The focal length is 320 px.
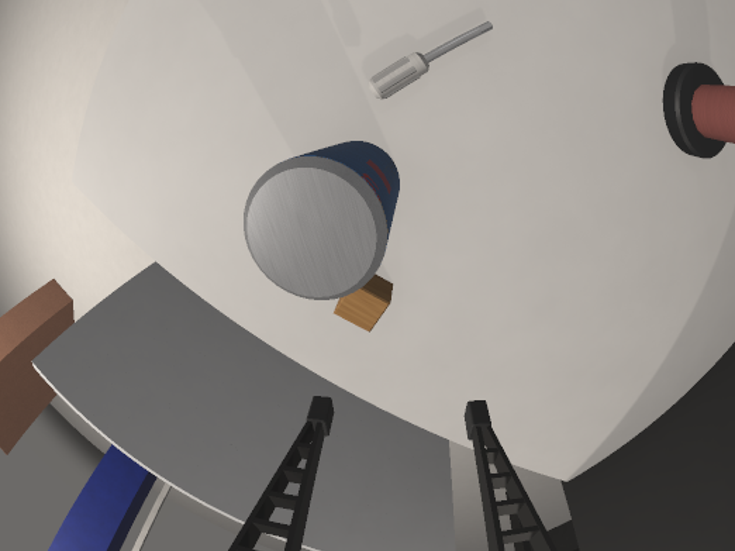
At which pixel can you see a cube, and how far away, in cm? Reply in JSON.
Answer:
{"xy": [366, 303], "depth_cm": 24.8}

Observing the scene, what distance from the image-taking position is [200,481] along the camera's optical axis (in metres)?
0.408

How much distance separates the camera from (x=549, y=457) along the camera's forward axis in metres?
0.375

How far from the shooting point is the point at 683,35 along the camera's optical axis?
0.125 m

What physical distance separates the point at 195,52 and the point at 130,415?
1.744ft

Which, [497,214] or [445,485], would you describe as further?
[445,485]

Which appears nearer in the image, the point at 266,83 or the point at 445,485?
the point at 266,83

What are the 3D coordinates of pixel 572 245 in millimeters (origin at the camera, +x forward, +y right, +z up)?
(236, 174, 24)

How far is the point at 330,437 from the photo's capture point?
63.3cm

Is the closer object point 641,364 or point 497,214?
point 497,214

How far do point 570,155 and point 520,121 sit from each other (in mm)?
50

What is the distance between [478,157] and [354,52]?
0.398 ft

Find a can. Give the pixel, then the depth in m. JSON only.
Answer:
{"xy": [323, 219], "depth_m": 0.129}

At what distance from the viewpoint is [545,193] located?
0.727 ft

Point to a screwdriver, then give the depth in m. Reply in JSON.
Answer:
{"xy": [417, 65], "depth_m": 0.181}

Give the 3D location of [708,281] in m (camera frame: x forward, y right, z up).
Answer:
(0.221, 0.391, -0.012)

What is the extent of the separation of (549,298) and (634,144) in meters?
0.160

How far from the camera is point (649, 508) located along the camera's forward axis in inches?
9.69

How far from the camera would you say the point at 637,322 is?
10.19 inches

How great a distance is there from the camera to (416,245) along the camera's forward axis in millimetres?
258
